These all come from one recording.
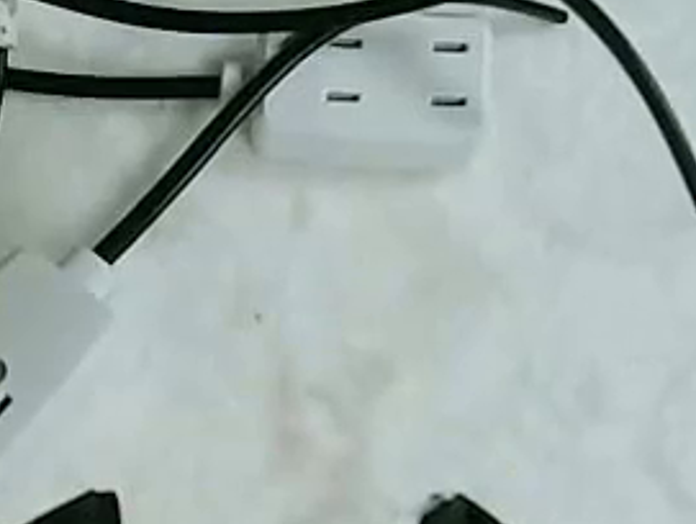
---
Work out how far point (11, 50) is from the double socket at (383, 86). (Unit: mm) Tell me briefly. 83 millimeters or so.
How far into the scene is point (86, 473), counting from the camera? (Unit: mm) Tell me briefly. Roughly 236 millimeters.
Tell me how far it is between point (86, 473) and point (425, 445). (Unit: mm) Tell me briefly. It comes to 72 millimeters.
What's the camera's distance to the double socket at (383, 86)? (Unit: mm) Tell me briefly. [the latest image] That's 245 millimeters.
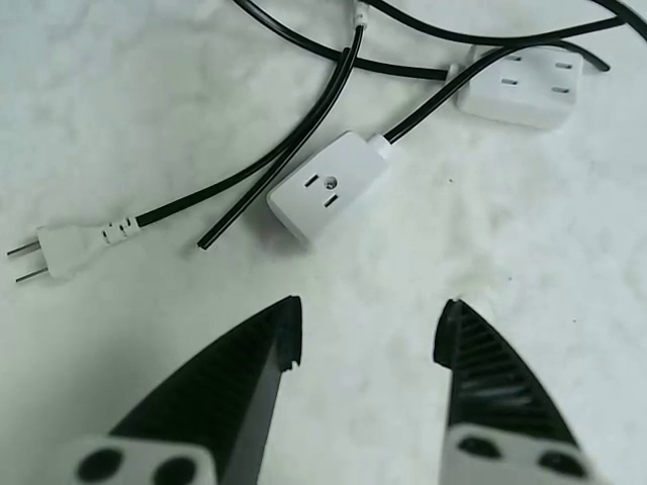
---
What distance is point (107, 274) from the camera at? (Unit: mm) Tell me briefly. I'd estimate 198 millimeters.
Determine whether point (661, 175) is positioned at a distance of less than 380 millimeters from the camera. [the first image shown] Yes.
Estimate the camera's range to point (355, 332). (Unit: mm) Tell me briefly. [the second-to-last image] Point (355, 332) sits about 252 millimeters away.
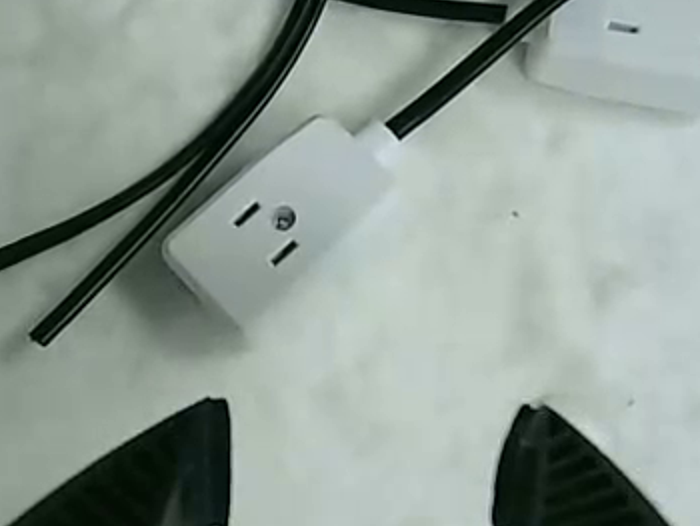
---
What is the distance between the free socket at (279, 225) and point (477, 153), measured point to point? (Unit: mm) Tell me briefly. Approximately 58 millimeters.
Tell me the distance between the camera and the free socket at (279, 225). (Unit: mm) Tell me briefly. Estimated at 193 millimeters.
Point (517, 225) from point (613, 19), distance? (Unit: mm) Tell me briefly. Best guess: 51 millimeters.
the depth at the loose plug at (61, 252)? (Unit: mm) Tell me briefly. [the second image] Its depth is about 193 millimeters.
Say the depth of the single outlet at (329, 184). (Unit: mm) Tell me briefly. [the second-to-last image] The camera is 187 millimeters from the single outlet at (329, 184).
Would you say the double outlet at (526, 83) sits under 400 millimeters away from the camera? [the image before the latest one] Yes.
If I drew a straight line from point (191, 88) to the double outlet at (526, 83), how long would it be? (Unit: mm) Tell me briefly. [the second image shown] That's roughly 151 millimeters.
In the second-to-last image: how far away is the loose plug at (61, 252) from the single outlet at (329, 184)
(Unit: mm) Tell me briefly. About 116 millimeters.
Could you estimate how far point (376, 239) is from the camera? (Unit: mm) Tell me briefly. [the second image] About 203 millimeters.
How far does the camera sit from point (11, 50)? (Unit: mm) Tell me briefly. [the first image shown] About 256 millimeters.
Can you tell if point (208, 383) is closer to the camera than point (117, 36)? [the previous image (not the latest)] Yes.
